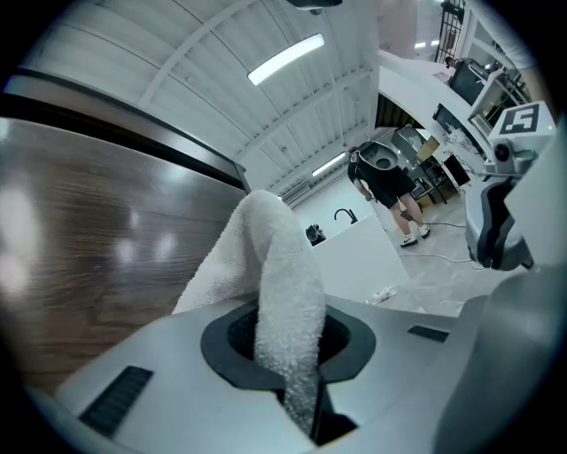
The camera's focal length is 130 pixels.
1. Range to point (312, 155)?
382.8 cm
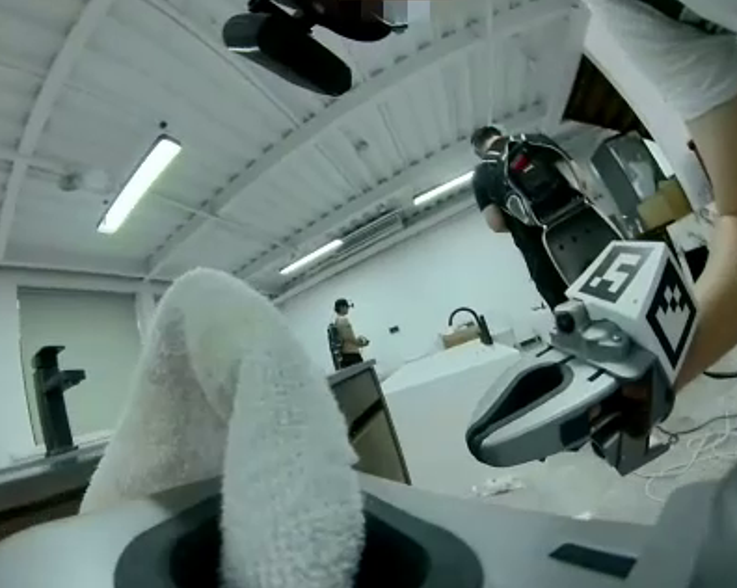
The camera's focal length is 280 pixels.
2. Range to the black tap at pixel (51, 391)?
25.4 cm
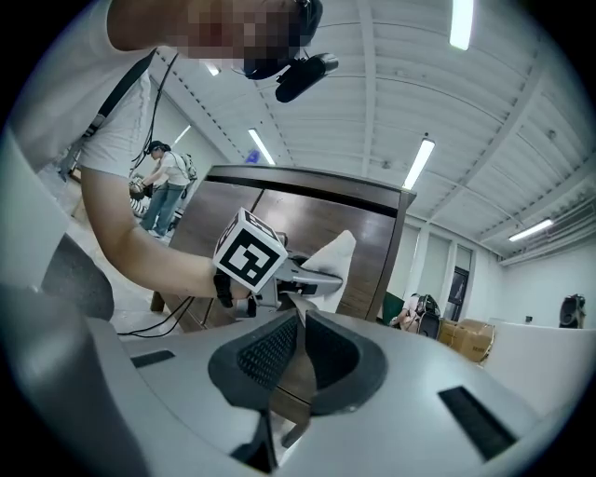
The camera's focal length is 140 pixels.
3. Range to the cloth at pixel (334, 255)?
22.6 cm
